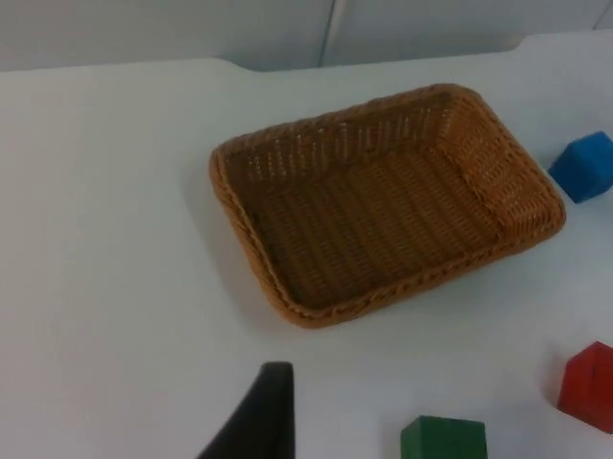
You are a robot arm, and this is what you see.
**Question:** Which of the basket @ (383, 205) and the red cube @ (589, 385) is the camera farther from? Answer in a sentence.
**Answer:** Between the red cube @ (589, 385) and the basket @ (383, 205), the one that lies farther from the camera is the basket.

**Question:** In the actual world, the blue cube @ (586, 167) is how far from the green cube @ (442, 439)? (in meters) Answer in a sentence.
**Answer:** A straight line from the blue cube @ (586, 167) to the green cube @ (442, 439) would be 0.34 meters long.

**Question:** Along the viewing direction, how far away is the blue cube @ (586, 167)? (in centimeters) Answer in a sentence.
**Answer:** The distance from the camera to the blue cube @ (586, 167) is 61 centimeters.

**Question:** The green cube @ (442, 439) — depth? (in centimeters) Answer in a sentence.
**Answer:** Relative to the camera, the green cube @ (442, 439) sits at a depth of 42 centimeters.

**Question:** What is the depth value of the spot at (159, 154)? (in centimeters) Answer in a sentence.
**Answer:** In camera coordinates, the spot at (159, 154) has a depth of 58 centimeters.

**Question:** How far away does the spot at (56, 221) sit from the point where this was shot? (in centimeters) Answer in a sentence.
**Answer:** The spot at (56, 221) lies at roughly 52 centimeters from the camera.

